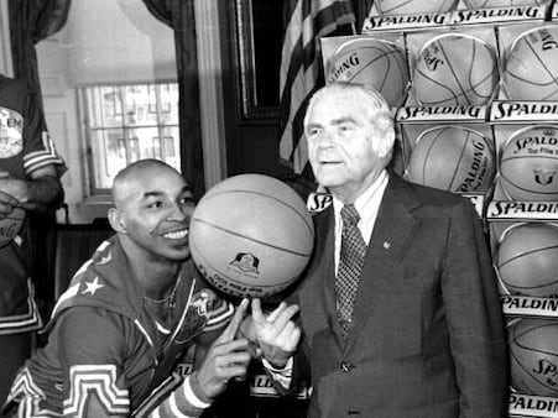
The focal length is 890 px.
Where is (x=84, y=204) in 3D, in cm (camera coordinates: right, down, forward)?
(-167, -4, 774)

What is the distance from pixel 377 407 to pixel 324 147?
26.4 inches

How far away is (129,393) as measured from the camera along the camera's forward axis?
2.56 meters

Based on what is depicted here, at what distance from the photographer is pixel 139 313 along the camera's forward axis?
255 centimetres

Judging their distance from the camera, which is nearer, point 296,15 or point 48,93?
point 296,15

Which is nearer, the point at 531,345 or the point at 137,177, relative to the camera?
the point at 137,177

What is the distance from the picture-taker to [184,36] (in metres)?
6.90

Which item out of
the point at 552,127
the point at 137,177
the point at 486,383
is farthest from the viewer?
the point at 552,127

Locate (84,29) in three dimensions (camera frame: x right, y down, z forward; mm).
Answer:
(-1637, -1518, 7595)

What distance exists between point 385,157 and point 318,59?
105 inches

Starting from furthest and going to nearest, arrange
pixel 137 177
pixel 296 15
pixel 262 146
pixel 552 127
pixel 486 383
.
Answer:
pixel 262 146 → pixel 296 15 → pixel 552 127 → pixel 137 177 → pixel 486 383

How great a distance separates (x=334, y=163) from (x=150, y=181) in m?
0.62

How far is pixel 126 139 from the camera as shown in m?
7.80

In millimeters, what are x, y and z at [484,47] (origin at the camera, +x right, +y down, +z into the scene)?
(794, -625, 3432)

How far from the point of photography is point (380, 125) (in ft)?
7.55

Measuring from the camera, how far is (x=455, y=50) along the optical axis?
11.3 ft

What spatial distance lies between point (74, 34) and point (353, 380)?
19.7 feet

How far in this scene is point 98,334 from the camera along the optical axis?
242cm

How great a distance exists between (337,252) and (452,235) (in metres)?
0.34

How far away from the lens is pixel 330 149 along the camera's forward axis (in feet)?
7.38

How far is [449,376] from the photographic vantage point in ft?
7.41

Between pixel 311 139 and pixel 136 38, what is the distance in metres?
5.38
